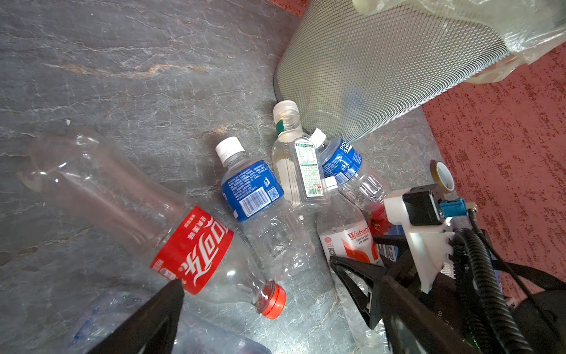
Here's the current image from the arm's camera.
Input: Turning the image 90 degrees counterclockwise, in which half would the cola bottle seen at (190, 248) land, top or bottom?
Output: Bottom
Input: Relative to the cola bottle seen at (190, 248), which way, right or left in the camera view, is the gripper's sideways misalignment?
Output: Right
